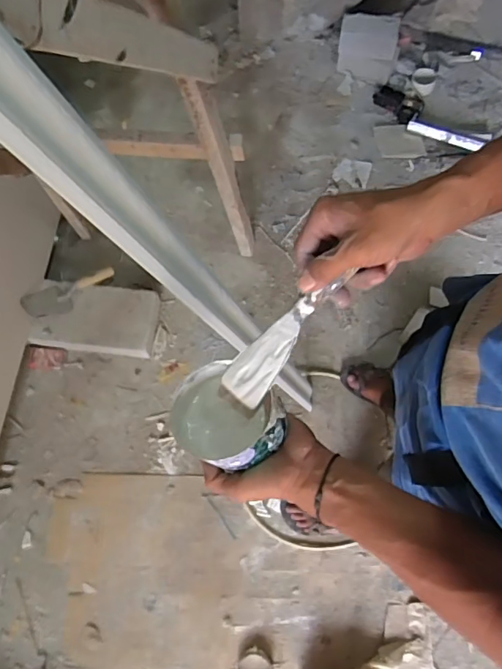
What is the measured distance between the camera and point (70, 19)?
1.539ft

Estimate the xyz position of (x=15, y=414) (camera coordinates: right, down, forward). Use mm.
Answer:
(-728, 247, 1520)

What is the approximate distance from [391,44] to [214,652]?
2.100 metres

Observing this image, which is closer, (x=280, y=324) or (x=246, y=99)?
(x=280, y=324)

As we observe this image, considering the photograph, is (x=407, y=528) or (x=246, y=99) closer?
(x=407, y=528)

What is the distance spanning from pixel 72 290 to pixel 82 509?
667 millimetres

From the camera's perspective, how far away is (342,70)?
1940 mm

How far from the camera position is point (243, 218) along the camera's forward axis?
144.9 cm

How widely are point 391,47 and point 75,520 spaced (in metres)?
1.971

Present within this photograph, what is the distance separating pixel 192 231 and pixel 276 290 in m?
0.382

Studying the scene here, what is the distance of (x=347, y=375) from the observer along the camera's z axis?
146.6 cm

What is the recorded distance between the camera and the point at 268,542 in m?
1.363

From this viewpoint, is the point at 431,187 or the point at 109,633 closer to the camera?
the point at 431,187

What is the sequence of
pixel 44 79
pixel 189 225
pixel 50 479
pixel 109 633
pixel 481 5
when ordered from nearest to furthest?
pixel 44 79
pixel 109 633
pixel 50 479
pixel 189 225
pixel 481 5

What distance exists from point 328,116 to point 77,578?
1758 mm

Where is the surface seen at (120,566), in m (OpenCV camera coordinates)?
(-0.357, 0.633, 1.346)

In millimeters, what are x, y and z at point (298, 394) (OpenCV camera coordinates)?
(145, 180, 1489)

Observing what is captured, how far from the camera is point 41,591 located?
4.419ft

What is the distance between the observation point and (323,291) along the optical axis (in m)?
0.457

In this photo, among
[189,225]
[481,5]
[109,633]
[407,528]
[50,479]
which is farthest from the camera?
[481,5]

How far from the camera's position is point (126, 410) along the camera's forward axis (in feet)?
4.940

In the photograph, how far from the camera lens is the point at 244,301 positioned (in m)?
1.609

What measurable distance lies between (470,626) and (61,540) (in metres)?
1.263
